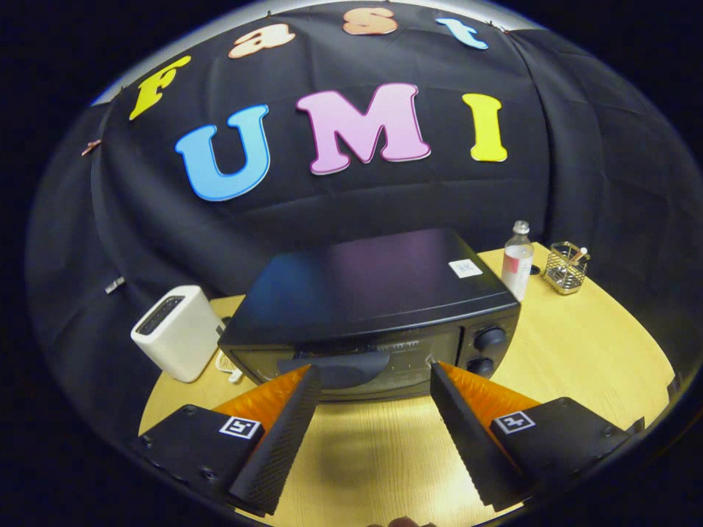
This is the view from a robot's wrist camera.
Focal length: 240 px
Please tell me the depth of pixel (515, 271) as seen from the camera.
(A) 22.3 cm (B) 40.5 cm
B
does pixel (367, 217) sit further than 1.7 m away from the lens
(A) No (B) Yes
A
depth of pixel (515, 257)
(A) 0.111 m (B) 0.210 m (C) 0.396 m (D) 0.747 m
C
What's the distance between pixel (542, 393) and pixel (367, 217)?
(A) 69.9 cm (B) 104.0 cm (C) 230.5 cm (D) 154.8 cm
A
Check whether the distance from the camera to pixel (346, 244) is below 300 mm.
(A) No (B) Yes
A
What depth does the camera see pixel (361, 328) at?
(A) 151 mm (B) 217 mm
B
